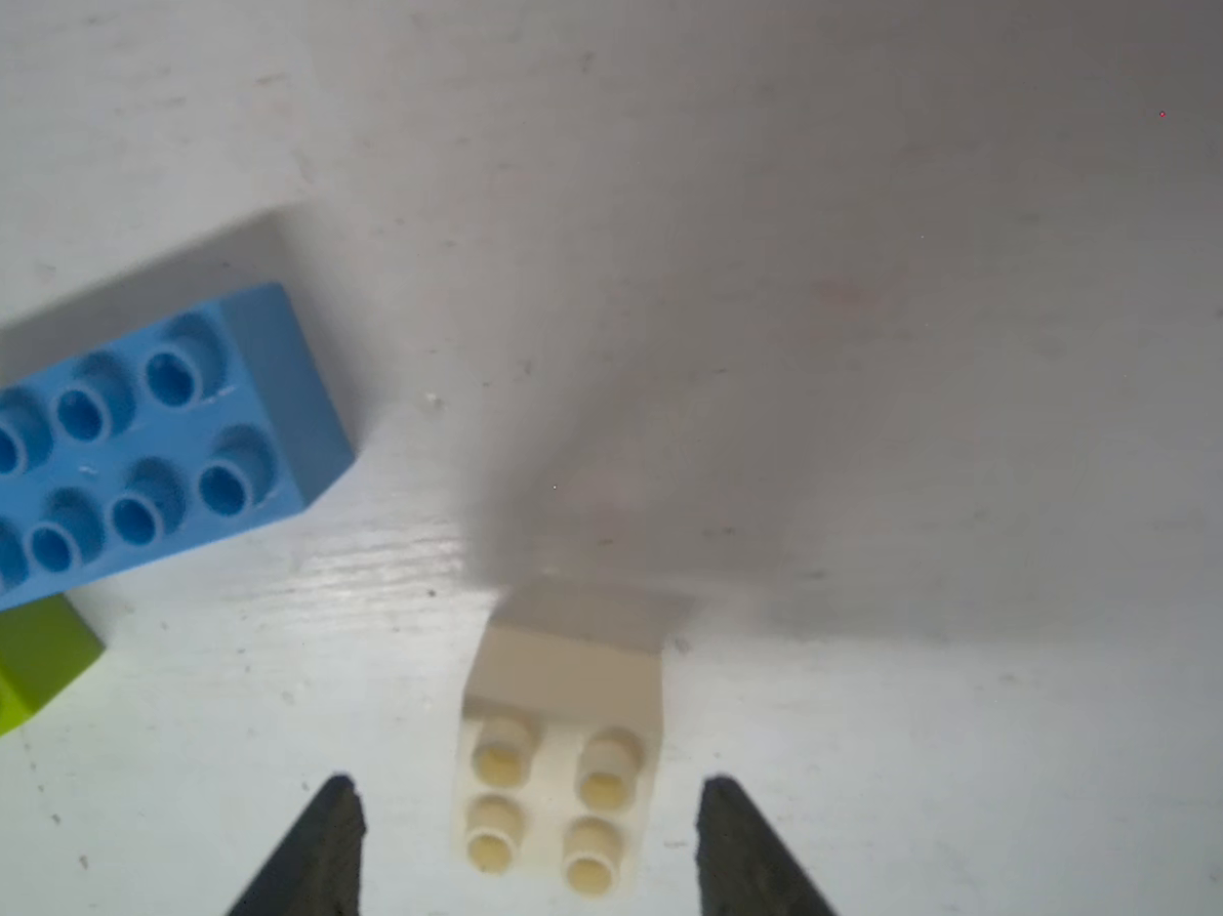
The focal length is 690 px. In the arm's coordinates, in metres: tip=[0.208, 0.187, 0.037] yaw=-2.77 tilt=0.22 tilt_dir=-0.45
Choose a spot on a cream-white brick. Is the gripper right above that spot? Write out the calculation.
Cream-white brick: at (559, 687)
Spot straight below the gripper: (528, 754)
Gap right in the image ≈ 0.003 m
Gap up in the image ≈ 0.004 m
Image right, in the arm's axes = (cos(yaw), sin(yaw)) = (cos(-2.77), sin(-2.77)) = (-0.932, -0.363)
Image up, in the arm's axes = (-sin(yaw), cos(yaw)) = (0.363, -0.932)
Move = gap right · image right + gap up · image up = 0.003 · (-0.932, -0.363) + 0.004 · (0.363, -0.932) = (-0.001, -0.005) m
Target = tip + move = (0.208, 0.187) + (-0.001, -0.005) = (0.207, 0.182) m
Distance to move = √((-0.001)² + (-0.005)²) = 0.005 m
Lined up (within 0.02 m)? 0.005 < 0.02, so yes
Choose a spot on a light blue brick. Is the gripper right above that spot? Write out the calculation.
Light blue brick: at (125, 443)
Spot straight below the gripper: (528, 754)
Gap right in the image ≈ -0.063 m
Gap up in the image ≈ 0.043 m
Image right, in the arm's axes = (cos(yaw), sin(yaw)) = (cos(-2.77), sin(-2.77)) = (-0.932, -0.363)
Image up, in the arm's axes = (-sin(yaw), cos(yaw)) = (0.363, -0.932)
Move = gap right · image right + gap up · image up = -0.063 · (-0.932, -0.363) + 0.043 · (0.363, -0.932) = (0.074, -0.017) m
Target = tip + move = (0.208, 0.187) + (0.074, -0.017) = (0.282, 0.170) m
Distance to move = √(0.074² + (-0.017)²) = 0.076 m
Lined up (within 0.02 m)? 0.076 ≥ 0.02, so no
